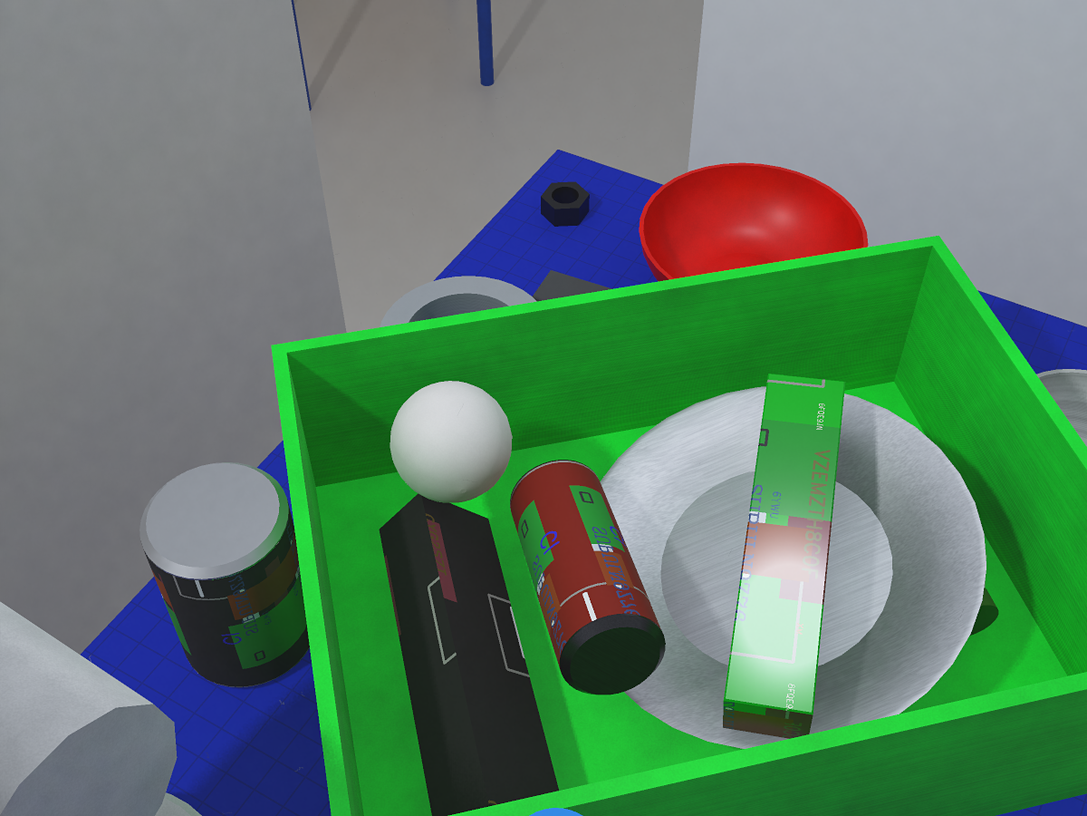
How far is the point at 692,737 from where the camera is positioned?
0.667 m

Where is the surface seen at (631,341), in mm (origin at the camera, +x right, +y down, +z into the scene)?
(53, -40, 755)

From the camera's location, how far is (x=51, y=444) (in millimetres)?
1026

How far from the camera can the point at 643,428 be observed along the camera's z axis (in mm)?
815

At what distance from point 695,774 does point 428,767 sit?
149 mm

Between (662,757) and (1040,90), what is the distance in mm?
748

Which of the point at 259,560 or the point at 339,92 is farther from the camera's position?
the point at 339,92

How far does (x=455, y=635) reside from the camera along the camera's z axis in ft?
2.097

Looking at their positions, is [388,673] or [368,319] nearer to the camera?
[388,673]

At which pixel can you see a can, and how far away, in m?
[228,572], 0.614 m

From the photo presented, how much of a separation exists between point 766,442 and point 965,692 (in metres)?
0.174

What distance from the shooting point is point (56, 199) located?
93.3 cm

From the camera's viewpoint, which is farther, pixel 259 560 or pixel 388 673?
pixel 388 673

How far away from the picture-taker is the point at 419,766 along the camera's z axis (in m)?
0.657

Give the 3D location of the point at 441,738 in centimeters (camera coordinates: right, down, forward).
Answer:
(-5.0, 16.1, 61.5)

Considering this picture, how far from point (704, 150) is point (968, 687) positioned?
0.788 metres

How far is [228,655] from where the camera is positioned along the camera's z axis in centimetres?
66.3

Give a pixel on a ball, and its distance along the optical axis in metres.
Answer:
[450, 442], 0.661 metres

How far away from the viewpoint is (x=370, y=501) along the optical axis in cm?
77.5
